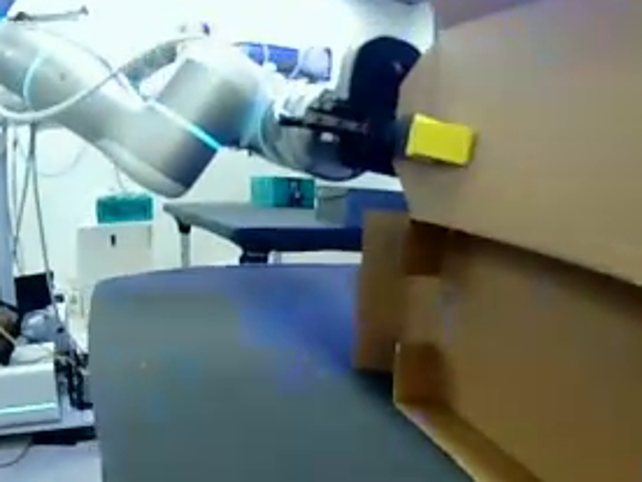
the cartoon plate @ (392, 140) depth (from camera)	Not in view
